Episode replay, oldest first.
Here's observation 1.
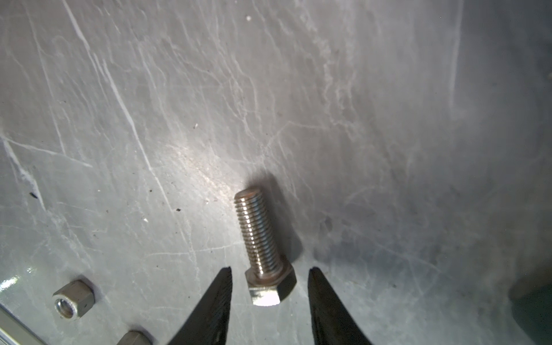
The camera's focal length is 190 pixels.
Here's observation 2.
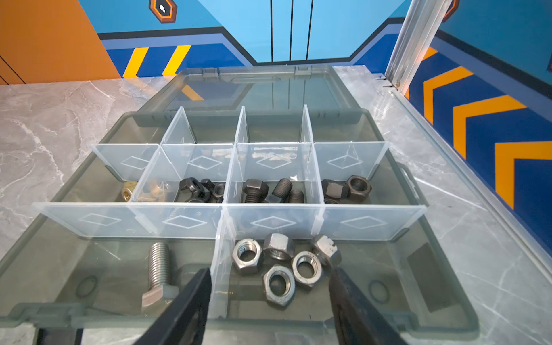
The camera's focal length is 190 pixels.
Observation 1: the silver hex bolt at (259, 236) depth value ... 9.2 centimetres.
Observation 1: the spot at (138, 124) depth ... 10.8 centimetres.
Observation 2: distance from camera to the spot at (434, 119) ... 35.3 centimetres.
